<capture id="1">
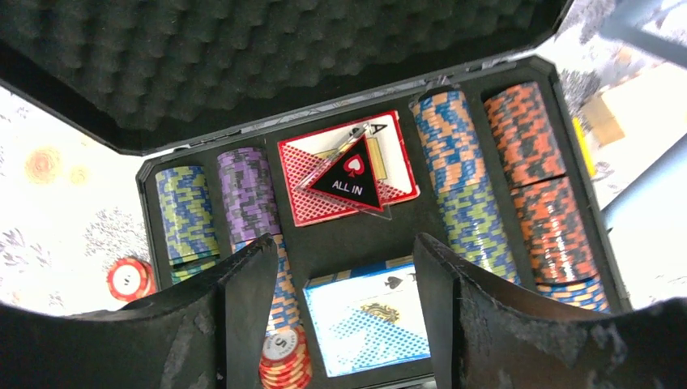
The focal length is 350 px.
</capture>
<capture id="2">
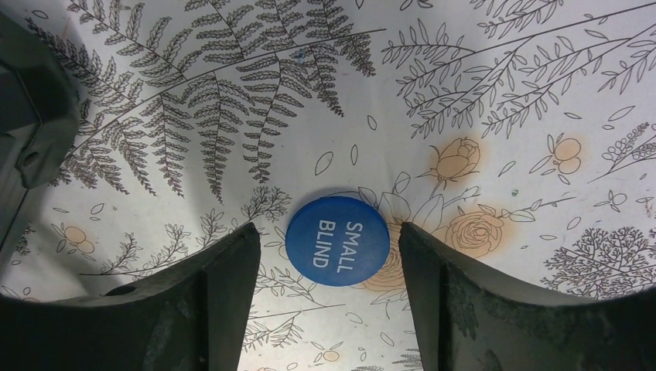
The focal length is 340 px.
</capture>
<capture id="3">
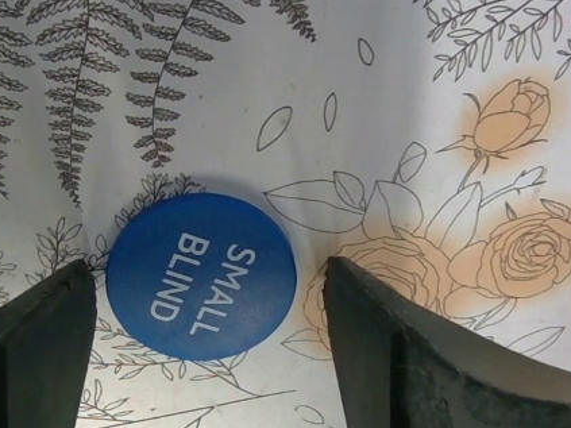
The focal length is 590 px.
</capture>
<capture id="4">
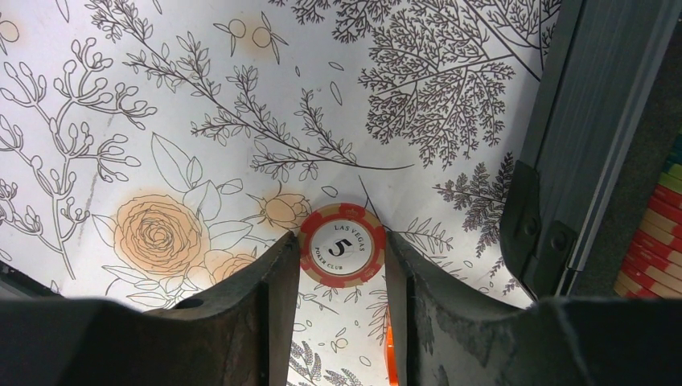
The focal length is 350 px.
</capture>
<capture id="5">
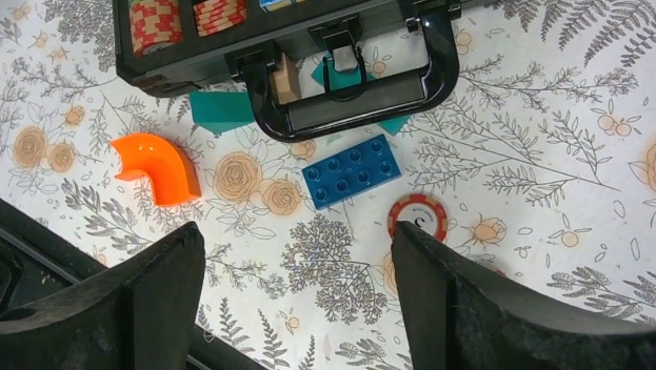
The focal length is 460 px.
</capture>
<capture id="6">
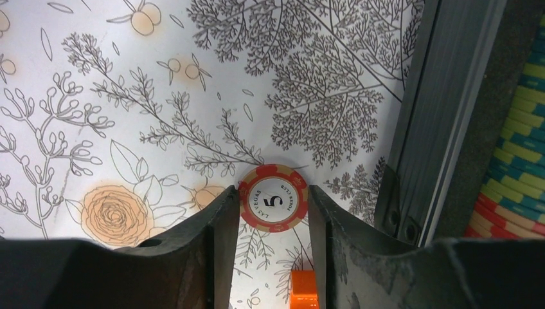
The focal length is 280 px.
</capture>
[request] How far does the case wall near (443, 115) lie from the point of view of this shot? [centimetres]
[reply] Maybe 9.7 cm.
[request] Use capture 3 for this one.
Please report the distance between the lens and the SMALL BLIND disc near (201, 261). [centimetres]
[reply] It's 14.6 cm away.
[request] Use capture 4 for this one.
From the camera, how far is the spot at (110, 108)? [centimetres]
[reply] 13.1 cm from the camera.
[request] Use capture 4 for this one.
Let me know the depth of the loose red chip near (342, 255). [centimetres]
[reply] I'd estimate 15.2 cm.
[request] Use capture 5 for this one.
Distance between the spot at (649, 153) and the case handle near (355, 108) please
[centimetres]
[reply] Roughly 18.0 cm.
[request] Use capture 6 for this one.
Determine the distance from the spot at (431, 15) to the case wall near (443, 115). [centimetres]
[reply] 4.6 cm or so.
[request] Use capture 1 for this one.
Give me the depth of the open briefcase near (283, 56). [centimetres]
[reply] 23.8 cm from the camera.
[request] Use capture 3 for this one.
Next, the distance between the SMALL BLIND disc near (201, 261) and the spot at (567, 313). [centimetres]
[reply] Looks like 10.4 cm.
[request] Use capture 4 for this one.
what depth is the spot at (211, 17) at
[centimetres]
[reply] Depth: 12.2 cm.
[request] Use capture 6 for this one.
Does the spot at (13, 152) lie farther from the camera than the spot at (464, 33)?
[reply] Yep.
